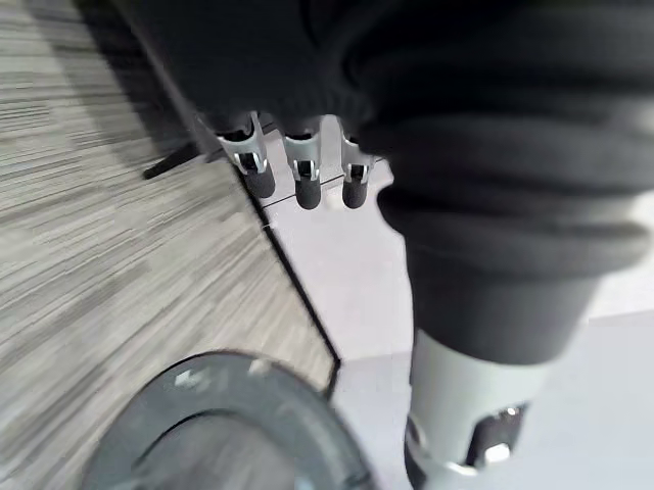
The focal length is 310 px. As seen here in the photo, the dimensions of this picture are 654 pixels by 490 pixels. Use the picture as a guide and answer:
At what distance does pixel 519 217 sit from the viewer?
49 mm

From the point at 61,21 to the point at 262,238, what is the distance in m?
0.845

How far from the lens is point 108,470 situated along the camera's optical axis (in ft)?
1.104

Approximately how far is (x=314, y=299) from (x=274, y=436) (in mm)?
1085

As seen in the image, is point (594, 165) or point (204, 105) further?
point (204, 105)

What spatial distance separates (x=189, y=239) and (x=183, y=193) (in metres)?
0.153

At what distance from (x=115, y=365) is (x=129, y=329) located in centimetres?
8.4

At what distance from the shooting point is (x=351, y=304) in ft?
4.425

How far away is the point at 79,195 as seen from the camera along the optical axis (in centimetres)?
69.7

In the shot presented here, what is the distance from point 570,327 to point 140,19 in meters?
0.107

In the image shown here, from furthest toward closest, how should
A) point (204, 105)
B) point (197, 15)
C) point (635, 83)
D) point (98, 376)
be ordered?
point (98, 376) > point (204, 105) > point (197, 15) > point (635, 83)

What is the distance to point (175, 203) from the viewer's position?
944mm

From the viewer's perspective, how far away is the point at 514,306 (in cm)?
5.2

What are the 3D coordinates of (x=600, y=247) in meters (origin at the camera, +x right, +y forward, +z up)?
(0.040, 0.046, 0.001)

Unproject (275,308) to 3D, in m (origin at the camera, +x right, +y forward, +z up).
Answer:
(-0.255, 1.295, -0.222)

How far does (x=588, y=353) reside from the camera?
1.122 meters

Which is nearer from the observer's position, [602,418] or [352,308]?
[602,418]

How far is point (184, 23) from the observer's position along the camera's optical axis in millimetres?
64

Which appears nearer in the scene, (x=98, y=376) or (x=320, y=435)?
(x=320, y=435)

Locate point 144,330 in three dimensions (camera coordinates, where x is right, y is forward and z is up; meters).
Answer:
(-0.471, 0.761, -0.182)

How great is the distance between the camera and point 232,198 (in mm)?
1216

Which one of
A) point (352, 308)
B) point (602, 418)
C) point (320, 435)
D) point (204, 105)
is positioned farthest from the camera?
point (352, 308)

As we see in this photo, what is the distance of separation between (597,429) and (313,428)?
3.521 feet
